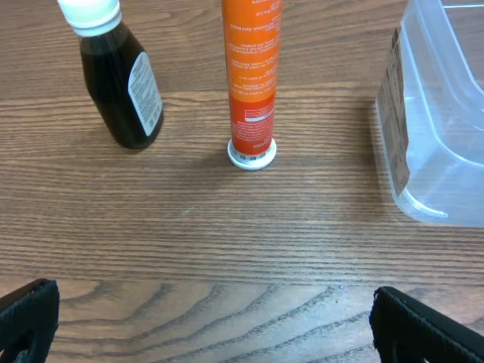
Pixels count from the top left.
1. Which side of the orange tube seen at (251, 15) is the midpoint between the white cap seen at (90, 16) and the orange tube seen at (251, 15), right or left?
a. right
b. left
b. left
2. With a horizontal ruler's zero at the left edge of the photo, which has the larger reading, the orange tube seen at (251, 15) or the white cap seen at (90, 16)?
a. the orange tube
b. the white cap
a. the orange tube
